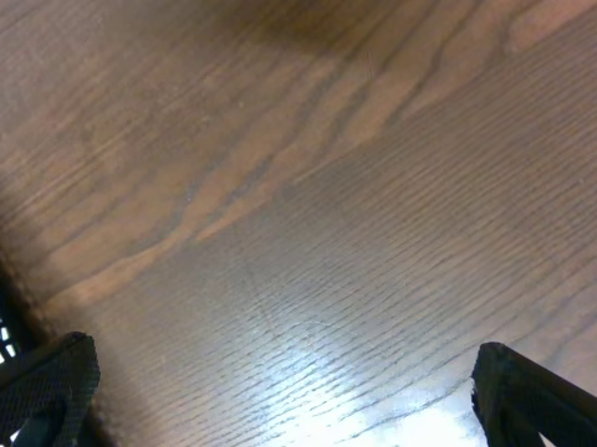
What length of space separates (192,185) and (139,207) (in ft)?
0.13

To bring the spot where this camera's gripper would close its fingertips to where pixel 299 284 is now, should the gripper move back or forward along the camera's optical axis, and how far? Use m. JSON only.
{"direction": "forward", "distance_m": 0.165}

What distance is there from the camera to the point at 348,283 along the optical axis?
0.843 ft

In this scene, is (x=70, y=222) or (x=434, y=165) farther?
(x=70, y=222)

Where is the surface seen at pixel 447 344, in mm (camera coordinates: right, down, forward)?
(92, 76, 255)

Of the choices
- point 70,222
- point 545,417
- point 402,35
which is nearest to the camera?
point 545,417

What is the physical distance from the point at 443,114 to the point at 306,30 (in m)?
0.10

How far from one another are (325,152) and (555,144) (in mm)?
133

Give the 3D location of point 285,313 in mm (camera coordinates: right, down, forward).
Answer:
(-9, 59, 263)

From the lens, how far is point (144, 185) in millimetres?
264

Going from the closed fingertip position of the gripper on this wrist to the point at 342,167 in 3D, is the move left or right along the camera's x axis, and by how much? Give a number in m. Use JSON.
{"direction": "right", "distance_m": 0.031}

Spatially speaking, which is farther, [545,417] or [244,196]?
[244,196]

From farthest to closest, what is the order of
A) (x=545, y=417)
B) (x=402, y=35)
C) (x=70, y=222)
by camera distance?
1. (x=70, y=222)
2. (x=402, y=35)
3. (x=545, y=417)

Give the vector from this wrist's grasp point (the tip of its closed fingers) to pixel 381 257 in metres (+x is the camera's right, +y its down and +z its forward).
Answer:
(0.055, -0.013, 0.158)

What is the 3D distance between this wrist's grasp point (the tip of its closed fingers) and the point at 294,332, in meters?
0.17

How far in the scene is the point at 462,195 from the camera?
0.804 feet

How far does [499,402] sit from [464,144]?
18.5 centimetres

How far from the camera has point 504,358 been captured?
8.6 centimetres

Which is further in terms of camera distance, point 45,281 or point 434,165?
point 45,281

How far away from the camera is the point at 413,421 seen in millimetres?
262

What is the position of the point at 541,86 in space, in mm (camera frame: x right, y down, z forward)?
(139, -79, 235)

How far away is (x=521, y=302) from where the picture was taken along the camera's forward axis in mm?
248

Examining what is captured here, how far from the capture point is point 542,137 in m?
0.24

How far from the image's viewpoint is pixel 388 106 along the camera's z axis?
0.801 ft

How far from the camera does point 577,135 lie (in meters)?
0.24

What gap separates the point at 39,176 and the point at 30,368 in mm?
241

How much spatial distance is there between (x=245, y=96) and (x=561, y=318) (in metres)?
0.23
